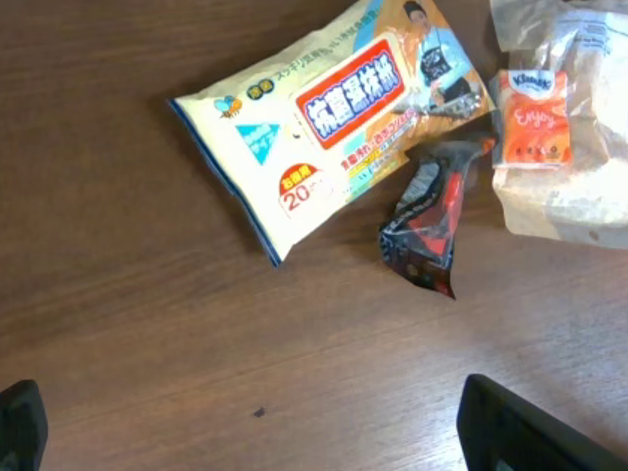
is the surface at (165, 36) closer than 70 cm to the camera yes
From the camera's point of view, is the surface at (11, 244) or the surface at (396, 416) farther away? surface at (396, 416)
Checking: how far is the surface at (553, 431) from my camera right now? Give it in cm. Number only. 7.5
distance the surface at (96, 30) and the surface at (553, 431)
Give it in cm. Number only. 37.1
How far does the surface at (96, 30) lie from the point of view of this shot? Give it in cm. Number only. 33.6
